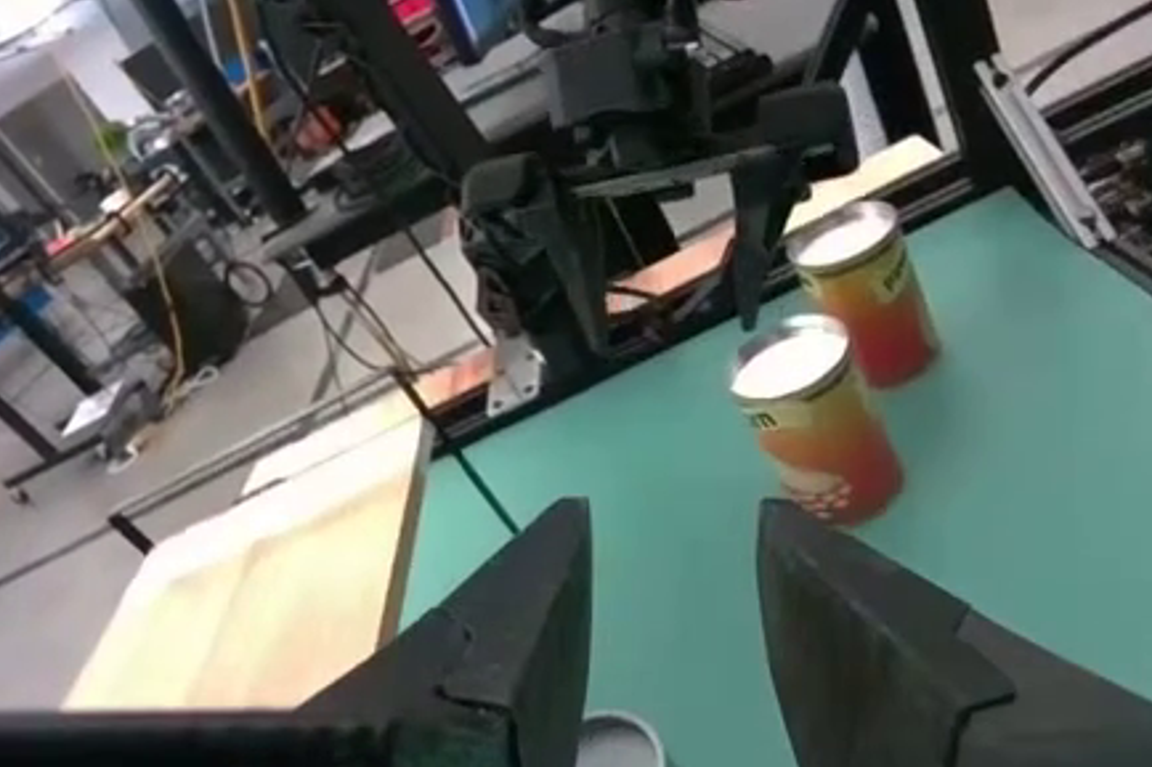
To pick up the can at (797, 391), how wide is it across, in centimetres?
I'd estimate 5.8 cm.
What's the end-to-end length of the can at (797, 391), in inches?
Looks like 4.5 in.
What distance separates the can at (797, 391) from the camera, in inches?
It's 16.7 in away.
